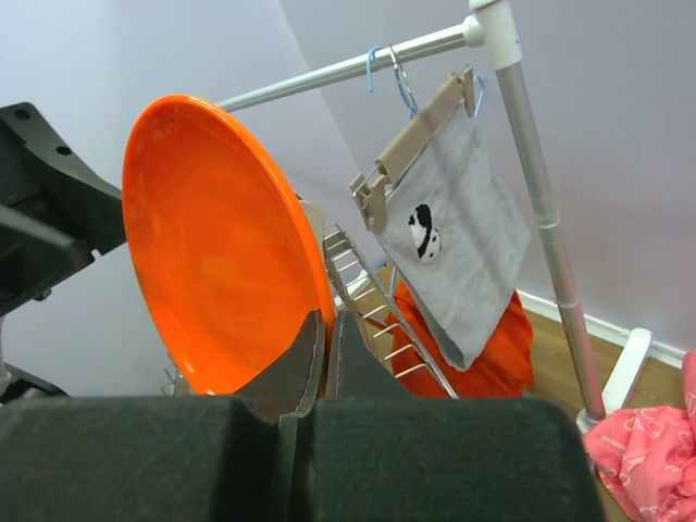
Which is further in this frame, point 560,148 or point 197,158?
point 560,148

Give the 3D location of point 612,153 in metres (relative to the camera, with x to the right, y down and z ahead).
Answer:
(0.339, -0.141, 0.546)

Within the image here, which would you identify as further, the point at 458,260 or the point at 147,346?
the point at 147,346

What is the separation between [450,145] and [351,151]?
0.584 m

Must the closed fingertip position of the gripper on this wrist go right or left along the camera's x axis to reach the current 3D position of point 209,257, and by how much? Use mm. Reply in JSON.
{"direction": "left", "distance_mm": 65}

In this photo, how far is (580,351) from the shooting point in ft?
1.667

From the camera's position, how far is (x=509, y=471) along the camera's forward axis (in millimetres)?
30

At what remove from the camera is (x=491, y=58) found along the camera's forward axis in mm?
349

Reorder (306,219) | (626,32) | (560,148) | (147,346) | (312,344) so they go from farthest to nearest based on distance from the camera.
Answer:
(147,346) > (560,148) > (626,32) > (306,219) > (312,344)

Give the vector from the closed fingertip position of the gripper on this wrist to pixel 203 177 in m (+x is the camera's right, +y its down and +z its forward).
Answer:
(-0.059, -0.058, 0.041)

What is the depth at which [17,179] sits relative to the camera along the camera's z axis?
0.253m

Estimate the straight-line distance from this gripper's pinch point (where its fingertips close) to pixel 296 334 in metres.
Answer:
0.039

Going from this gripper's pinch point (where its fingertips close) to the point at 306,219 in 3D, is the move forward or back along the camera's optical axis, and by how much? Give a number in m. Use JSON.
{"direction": "back", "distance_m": 0.019}

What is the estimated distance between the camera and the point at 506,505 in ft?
0.093

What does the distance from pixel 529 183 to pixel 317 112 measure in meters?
0.690

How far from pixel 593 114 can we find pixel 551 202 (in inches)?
8.31

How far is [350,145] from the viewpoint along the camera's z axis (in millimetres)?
1041

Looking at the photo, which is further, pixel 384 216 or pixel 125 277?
pixel 125 277

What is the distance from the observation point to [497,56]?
0.343m

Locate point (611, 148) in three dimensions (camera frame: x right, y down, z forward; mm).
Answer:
(335, -148, 543)

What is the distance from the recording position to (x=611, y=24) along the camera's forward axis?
1.499 feet

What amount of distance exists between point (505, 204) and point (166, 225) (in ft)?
1.607

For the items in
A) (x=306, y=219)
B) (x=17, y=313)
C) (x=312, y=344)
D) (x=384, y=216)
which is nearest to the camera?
(x=312, y=344)

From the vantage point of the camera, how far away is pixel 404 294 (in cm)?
50.5

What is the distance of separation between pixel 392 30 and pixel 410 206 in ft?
1.351

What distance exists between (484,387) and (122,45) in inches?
32.85

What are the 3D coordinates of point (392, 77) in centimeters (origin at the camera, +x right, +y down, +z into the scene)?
(7.5, -34.0, 77.9)
